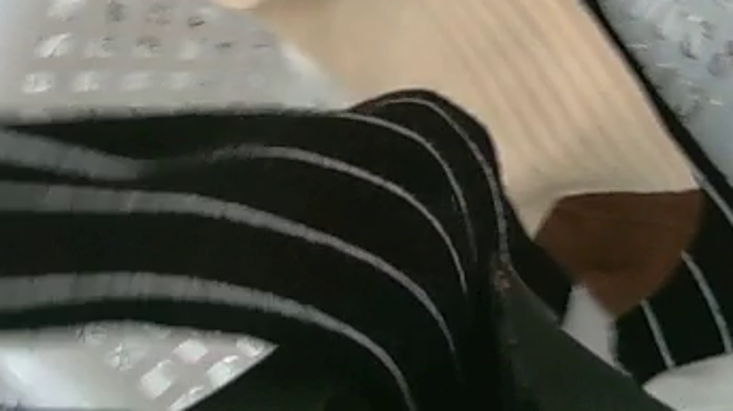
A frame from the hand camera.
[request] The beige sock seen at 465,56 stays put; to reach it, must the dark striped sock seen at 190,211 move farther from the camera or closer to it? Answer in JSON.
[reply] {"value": "farther"}
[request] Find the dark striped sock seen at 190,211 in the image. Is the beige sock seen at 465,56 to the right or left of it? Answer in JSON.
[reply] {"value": "right"}
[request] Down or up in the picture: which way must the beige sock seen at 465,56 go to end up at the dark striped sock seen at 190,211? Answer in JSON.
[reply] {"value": "down"}
